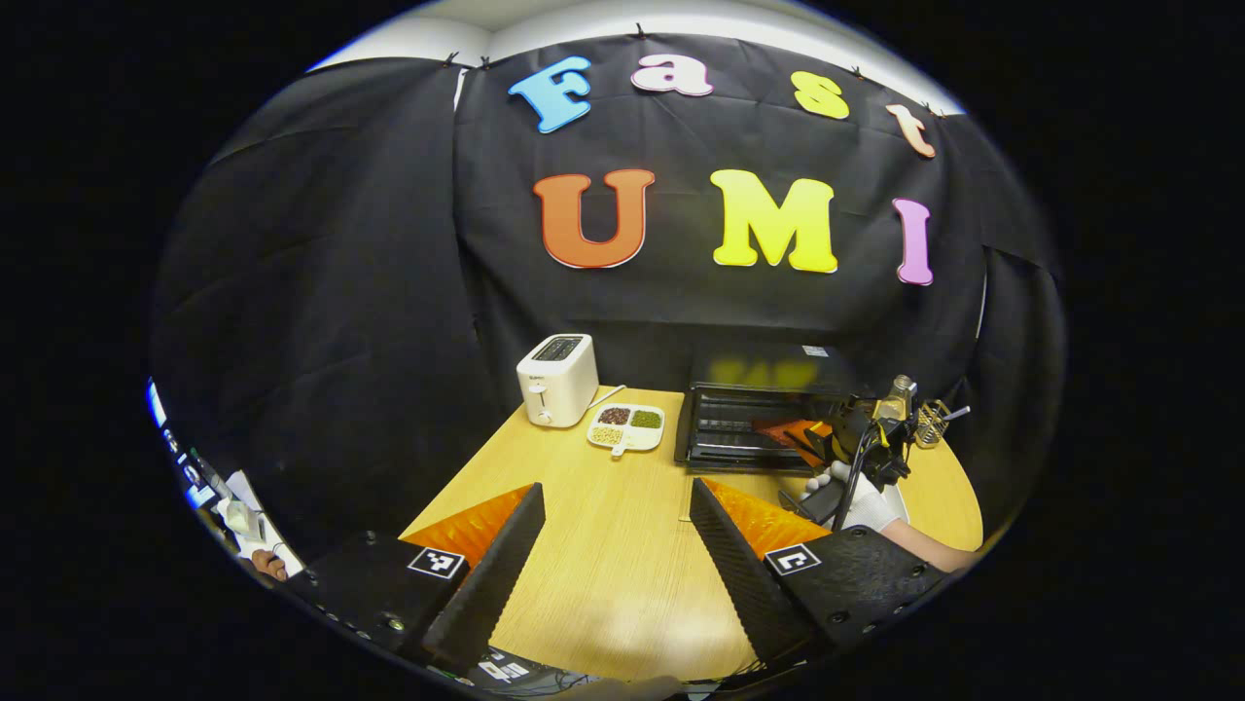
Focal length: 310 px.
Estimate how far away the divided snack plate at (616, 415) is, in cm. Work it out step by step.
Actual span ≈ 15.0 cm
Edges: (588, 427), (662, 433)
Span in pixels = sqrt((662 - 588)^2 + (433 - 427)^2) = 74 px
Depth = focal length * actual span / span in pixels = 310 * 15.0 / 74 = 62.8 cm
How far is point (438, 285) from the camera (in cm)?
67.5
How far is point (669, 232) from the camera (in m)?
0.681
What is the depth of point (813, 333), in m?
0.688
